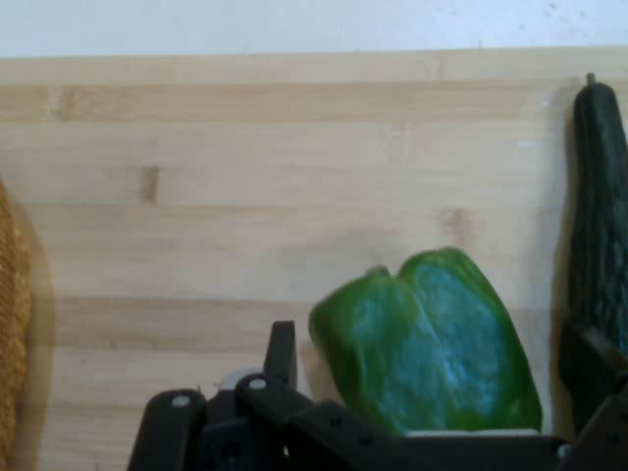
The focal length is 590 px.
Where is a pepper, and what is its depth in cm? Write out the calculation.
Pixel: (419, 345)
Edge pixels: (337, 387), (514, 330)
Span in pixels = √((514 - 337)² + (387 - 330)²) = 186 px
True span ≈ 6.3 cm
Depth = focal length · true span / span in pixels = 590 · 6.3 / 186 = 20.0 cm
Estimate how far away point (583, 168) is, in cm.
27.0
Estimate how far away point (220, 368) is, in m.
0.26
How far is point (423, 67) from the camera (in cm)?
31.8
